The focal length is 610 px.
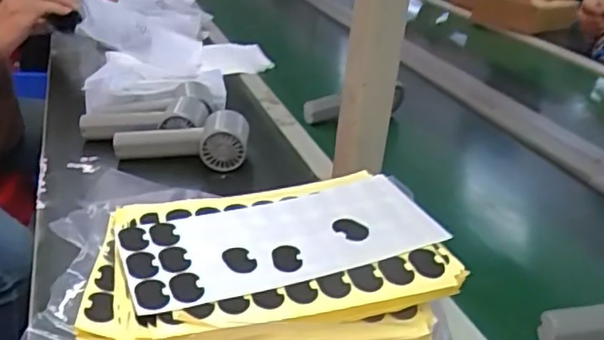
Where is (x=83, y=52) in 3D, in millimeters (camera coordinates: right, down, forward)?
(-413, -222, 1139)

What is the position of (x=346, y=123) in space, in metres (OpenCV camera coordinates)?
(0.045, -0.046, 0.608)

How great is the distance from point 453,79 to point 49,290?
82.1 centimetres

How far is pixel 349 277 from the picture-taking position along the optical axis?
0.40 meters

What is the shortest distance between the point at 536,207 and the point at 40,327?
0.65m

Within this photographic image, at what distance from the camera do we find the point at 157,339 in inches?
13.73

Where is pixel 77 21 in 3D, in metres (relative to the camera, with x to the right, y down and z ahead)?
(-0.355, -0.235, 0.952)

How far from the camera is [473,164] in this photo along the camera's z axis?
916 mm

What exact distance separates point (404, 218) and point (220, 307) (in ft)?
0.53

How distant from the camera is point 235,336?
0.36 m

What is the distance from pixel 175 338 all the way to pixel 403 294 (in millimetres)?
145

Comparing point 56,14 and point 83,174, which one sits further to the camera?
point 56,14

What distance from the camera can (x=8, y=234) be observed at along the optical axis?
0.99 meters

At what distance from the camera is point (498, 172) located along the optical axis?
2.935 feet

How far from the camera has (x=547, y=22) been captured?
167.9 cm

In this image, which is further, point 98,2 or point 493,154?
point 98,2

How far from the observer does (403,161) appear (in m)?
0.93

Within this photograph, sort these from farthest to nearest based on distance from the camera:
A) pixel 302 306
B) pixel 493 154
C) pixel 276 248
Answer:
1. pixel 493 154
2. pixel 276 248
3. pixel 302 306

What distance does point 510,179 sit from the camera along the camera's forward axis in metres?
0.88

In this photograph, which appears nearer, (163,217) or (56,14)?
(163,217)

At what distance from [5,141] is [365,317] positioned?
0.94m

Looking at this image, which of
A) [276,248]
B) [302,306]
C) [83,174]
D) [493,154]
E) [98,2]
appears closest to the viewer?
[302,306]
